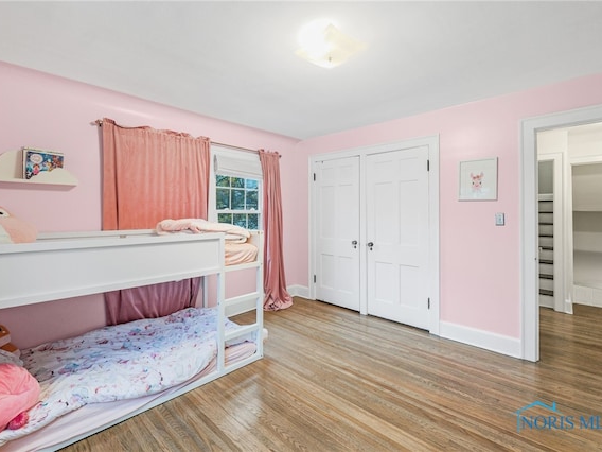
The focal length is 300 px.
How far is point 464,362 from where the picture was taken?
101 inches

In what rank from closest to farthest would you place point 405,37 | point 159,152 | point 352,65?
point 405,37 → point 352,65 → point 159,152

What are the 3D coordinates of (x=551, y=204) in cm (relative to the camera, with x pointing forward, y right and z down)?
(415, 340, -30)

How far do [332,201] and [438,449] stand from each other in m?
2.92

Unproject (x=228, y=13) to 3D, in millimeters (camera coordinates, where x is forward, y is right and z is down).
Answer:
(1570, -391, -1138)

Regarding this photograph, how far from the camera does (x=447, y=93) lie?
268 cm

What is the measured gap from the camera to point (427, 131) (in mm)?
3175

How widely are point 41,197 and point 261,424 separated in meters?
2.35

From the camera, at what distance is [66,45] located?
6.08 feet

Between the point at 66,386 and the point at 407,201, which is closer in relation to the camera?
the point at 66,386

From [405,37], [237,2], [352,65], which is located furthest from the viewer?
[352,65]

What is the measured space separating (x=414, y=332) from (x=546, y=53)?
257 cm

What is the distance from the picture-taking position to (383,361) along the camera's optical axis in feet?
8.34

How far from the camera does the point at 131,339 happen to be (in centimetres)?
242

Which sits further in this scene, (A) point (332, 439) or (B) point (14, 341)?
(B) point (14, 341)

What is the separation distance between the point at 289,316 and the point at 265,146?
2.23 metres

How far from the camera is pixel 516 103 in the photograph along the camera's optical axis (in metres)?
2.65

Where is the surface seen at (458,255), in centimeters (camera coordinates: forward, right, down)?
(301, 156, 29)

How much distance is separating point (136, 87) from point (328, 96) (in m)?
1.68

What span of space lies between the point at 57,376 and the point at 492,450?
2589 millimetres

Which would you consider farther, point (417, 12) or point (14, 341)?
point (14, 341)

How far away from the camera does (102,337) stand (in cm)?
237

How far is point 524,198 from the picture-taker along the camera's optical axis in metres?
2.61
